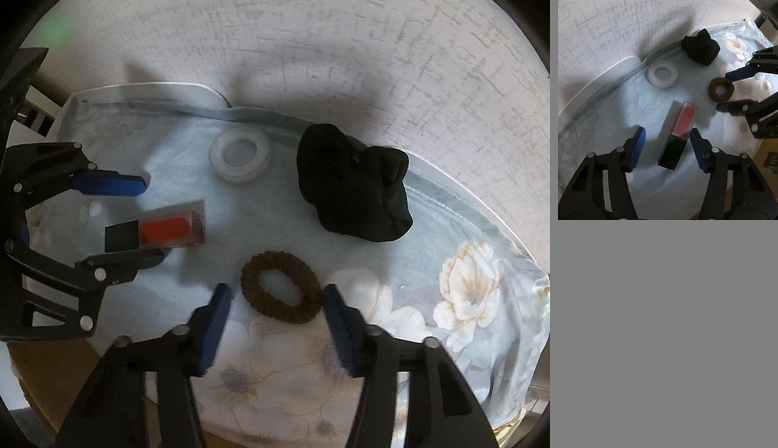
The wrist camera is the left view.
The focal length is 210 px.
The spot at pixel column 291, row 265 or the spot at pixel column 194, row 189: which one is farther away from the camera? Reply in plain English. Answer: Of the spot at pixel column 291, row 265 and the spot at pixel column 194, row 189, the one with the larger depth is the spot at pixel column 194, row 189.
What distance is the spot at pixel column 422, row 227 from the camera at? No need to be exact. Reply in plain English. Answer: The distance between the lens and the spot at pixel column 422, row 227 is 0.14 meters.
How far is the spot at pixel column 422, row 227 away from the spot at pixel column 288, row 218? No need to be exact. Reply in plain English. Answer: The distance from the spot at pixel column 422, row 227 to the spot at pixel column 288, row 218 is 0.11 meters.
